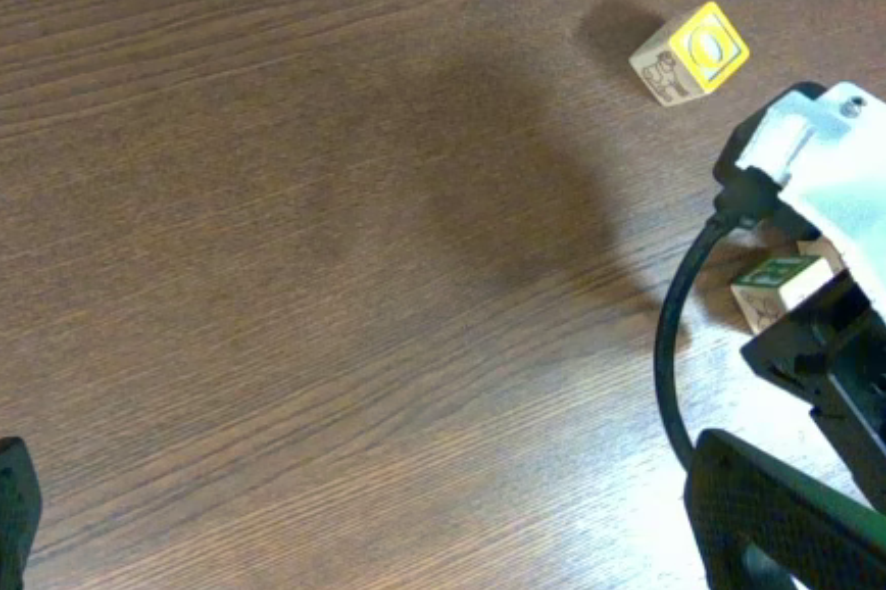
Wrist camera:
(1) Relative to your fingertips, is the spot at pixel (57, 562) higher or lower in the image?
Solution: lower
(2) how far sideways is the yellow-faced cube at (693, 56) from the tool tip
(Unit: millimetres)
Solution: right by 141 millimetres
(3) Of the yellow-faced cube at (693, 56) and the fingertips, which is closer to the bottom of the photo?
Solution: the fingertips
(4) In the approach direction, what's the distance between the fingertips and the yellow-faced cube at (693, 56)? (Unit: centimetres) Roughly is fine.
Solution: approximately 22 centimetres
